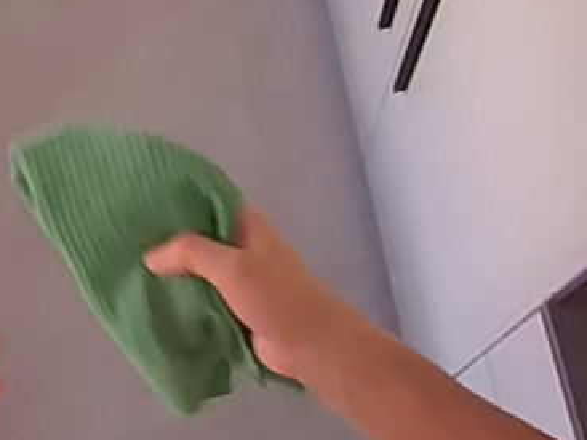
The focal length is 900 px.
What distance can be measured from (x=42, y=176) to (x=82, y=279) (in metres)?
0.062

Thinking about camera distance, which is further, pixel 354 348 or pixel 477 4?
pixel 477 4

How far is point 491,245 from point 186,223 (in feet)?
2.392

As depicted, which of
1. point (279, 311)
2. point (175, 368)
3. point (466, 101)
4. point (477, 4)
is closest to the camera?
point (279, 311)

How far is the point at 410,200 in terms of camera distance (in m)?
1.317

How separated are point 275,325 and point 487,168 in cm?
67.2

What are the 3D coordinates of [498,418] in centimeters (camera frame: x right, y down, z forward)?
(11.1, 10.9, 50.1)

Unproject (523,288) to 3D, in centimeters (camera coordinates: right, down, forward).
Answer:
(27.6, 8.3, 110.7)

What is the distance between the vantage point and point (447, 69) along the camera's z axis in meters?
1.099

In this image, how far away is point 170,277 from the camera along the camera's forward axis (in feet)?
1.590

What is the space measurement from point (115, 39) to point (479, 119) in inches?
45.74

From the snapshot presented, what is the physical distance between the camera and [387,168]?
1359mm

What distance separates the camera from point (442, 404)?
486mm

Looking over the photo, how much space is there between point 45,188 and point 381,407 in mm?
214

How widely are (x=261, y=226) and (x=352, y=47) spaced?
1093 mm

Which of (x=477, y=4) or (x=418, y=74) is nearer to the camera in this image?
(x=477, y=4)

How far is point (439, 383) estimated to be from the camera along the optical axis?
0.493 metres

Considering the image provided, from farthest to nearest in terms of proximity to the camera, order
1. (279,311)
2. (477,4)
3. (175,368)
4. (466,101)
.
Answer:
(466,101), (477,4), (175,368), (279,311)

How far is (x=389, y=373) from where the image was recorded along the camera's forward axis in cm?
47.7

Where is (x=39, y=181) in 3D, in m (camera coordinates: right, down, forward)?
(-0.138, -0.021, 0.476)

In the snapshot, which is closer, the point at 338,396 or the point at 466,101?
the point at 338,396

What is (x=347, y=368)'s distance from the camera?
478 mm

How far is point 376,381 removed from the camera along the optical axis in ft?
1.560
